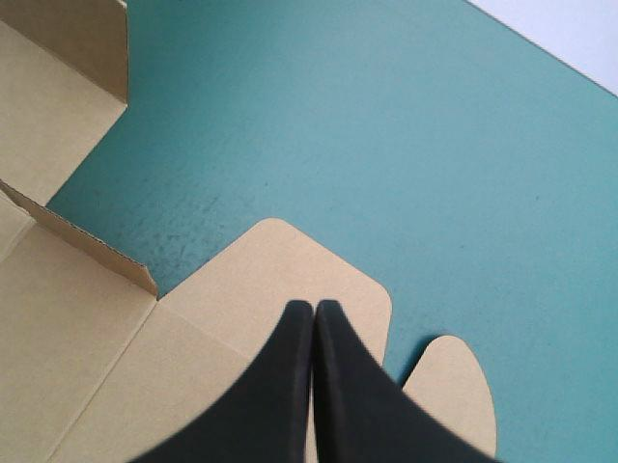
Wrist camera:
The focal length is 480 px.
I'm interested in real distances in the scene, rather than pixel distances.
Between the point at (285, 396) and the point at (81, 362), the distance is 29.3 cm.
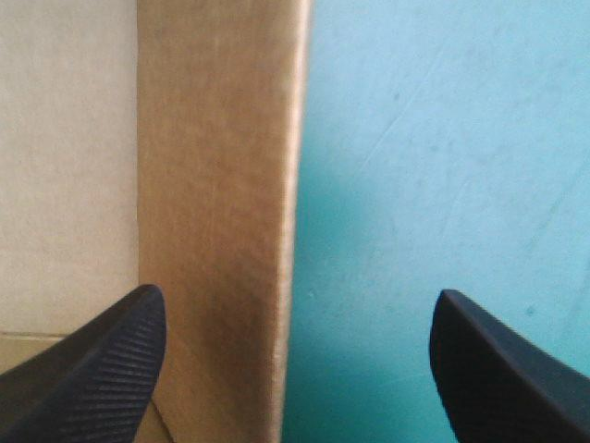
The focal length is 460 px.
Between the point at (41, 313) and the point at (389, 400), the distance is 16.4 cm.
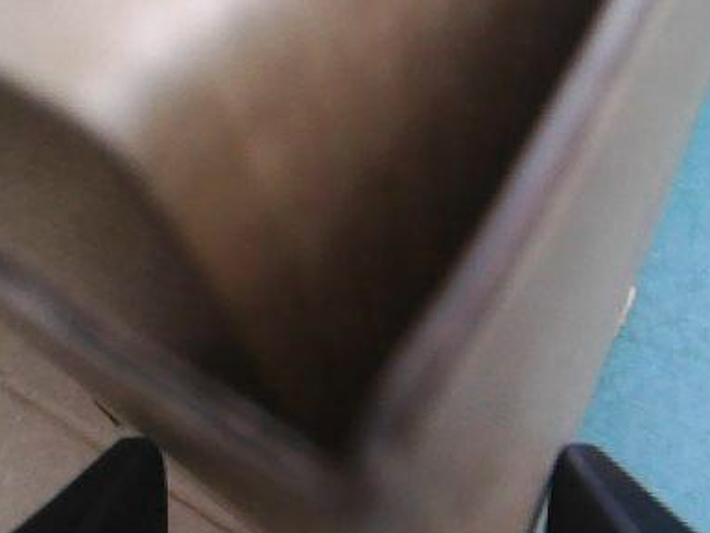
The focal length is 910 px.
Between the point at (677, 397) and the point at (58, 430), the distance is 14.7 cm.
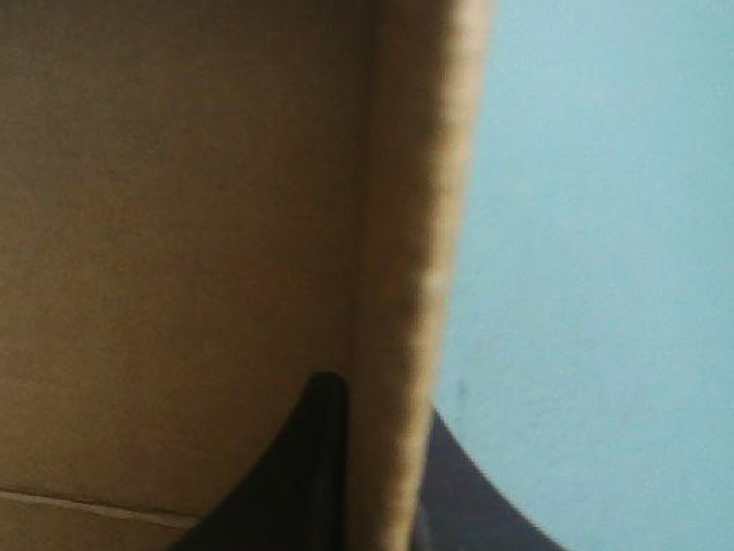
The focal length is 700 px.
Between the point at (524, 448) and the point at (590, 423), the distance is 4.5 cm.
